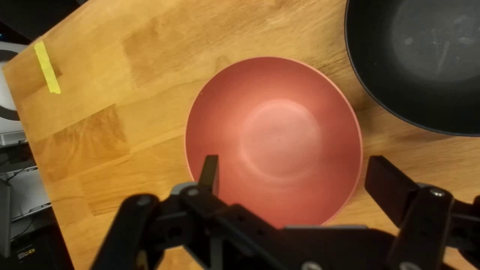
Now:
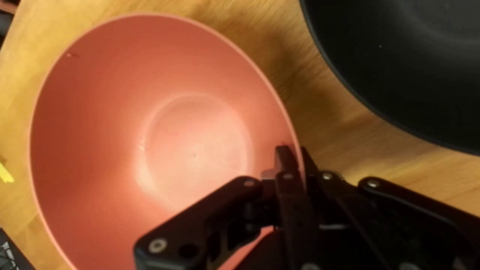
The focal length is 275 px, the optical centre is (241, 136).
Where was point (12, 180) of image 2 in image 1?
[58, 91]
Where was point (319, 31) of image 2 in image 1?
[349, 37]
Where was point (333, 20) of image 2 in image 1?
[357, 36]
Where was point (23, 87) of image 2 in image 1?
[109, 21]
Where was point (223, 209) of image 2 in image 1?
on the gripper
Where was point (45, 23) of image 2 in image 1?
out of view
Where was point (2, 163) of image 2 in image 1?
[56, 76]
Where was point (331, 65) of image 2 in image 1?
[350, 55]
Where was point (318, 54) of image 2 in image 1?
[338, 60]
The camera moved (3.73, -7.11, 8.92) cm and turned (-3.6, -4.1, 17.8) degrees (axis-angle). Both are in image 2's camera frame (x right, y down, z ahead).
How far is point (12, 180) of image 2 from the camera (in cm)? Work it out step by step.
Match in image 1: (58, 91)
Lens distortion: small
Without the rotation = (58, 91) rotated by (3.6, 4.1, -17.8) degrees = (77, 129)
Shift in x = 77 - 12 = 65 px
Pixels from centre = 77 - 241 = -164 px
Depth = (focal length · move right - pixels from centre · move ahead) / shift = (275 · 3.73 - (-164) · 8.92) / 65 = (1025.75 - (-1462.88)) / 65 = 2488.63 / 65 = 38.3 cm
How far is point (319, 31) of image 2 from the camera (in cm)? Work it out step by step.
Match in image 1: (349, 37)
Lens distortion: small
Without the rotation = (349, 37) rotated by (3.6, 4.1, -17.8) degrees = (335, -19)
Shift in y = -19 - 31 = -50 px
Pixels from centre = -19 - 136 = -155 px
Depth = (focal length · move down - pixels from centre · move ahead) / shift = (275 · (-7.11) - (-155) · 8.92) / (-50) = (-1955.25 - (-1382.6)) / (-50) = -572.65 / (-50) = 11.5 cm
